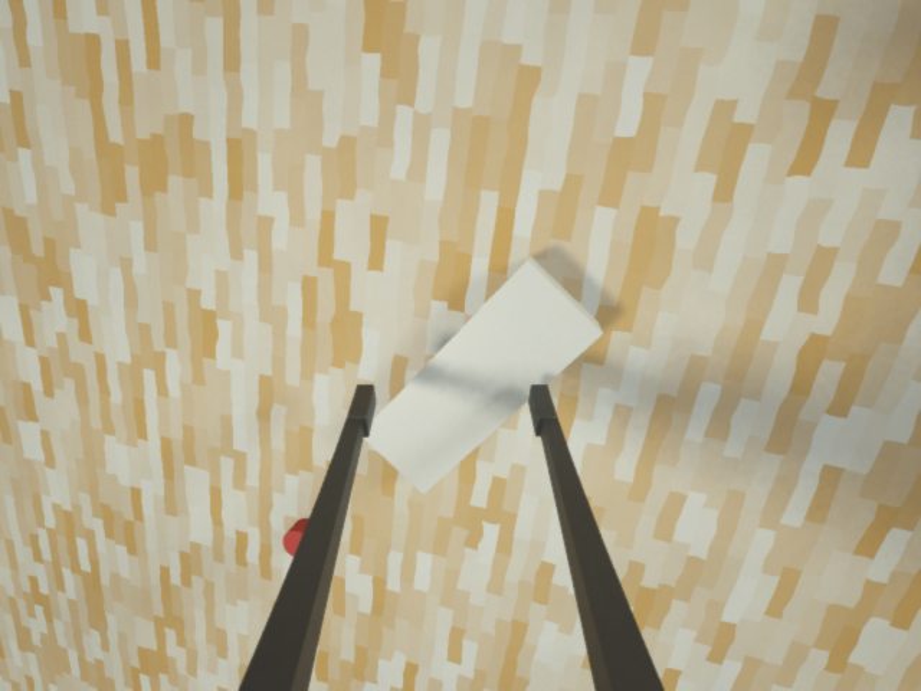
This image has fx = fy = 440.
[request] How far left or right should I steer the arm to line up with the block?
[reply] Right by 0.5 inches.
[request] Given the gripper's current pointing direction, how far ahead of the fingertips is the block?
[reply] 0.5 inches.
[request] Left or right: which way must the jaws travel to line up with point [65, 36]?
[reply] Left.
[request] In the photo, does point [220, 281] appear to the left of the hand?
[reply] Yes.
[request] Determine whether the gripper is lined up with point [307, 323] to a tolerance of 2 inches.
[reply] No.
